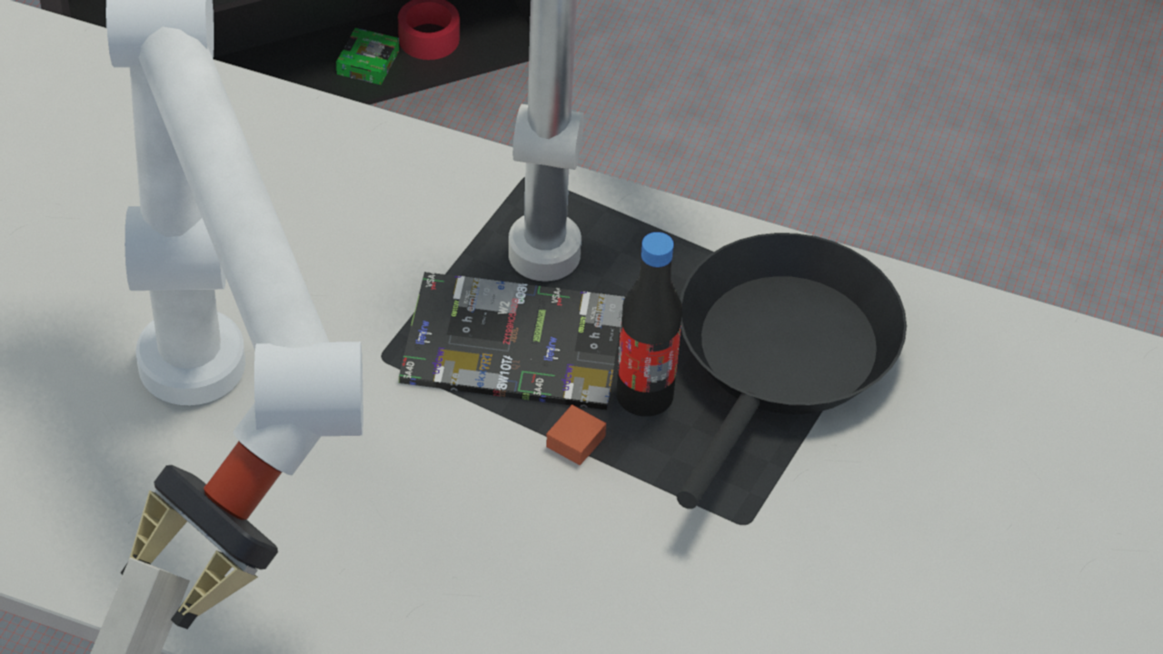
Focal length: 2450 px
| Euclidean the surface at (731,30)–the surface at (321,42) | 0.69 meters |
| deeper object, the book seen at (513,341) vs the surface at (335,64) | the surface at (335,64) |
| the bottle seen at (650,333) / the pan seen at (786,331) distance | 0.23 meters |
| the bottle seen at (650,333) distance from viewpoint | 2.44 meters |
